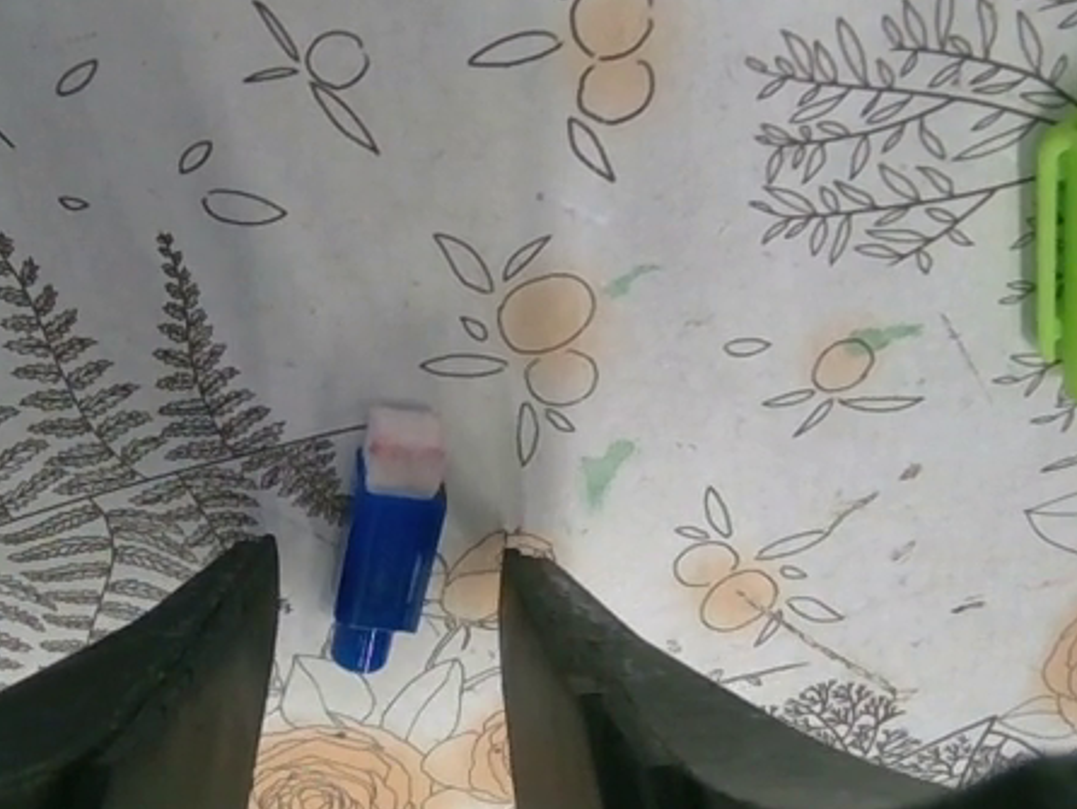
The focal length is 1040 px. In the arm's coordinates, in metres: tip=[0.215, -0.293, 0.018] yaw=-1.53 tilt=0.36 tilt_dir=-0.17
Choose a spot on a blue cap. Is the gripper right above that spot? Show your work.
Blue cap: pixel (399, 522)
Where the gripper would land: (378, 578)
Error right in the image ≈ 0.003 m
Error up in the image ≈ 0.011 m
Image right, in the arm's axes = (cos(yaw), sin(yaw)) = (cos(-1.53), sin(-1.53)) = (0.041, -0.999)
Image up, in the arm's axes = (-sin(yaw), cos(yaw)) = (0.999, 0.041)
Move = error right · image right + error up · image up = 0.003 · (0.041, -0.999) + 0.011 · (0.999, 0.041) = (0.011, -0.003) m
New position = tip + move = (0.215, -0.293) + (0.011, -0.003) = (0.226, -0.296) m
Length of the move = √(0.011² + (-0.003)²) = 0.011 m
Lined up (within 0.02 m)? 0.011 < 0.02, so yes
